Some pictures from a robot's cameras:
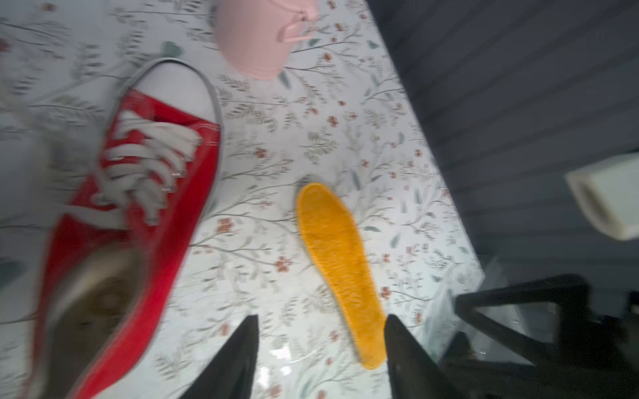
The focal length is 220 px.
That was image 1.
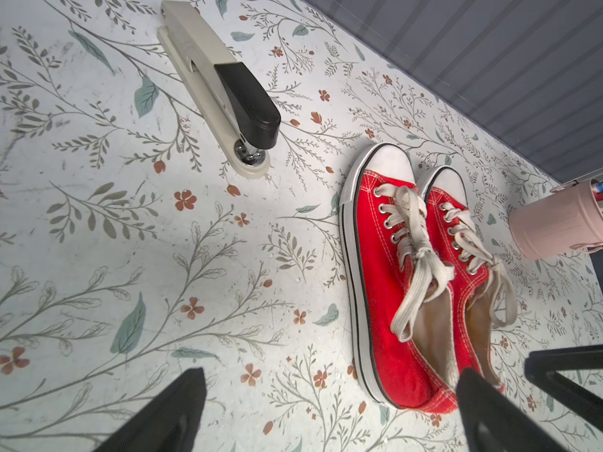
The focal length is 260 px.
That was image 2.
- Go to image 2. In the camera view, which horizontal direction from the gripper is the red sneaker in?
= right
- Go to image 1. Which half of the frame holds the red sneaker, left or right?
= left
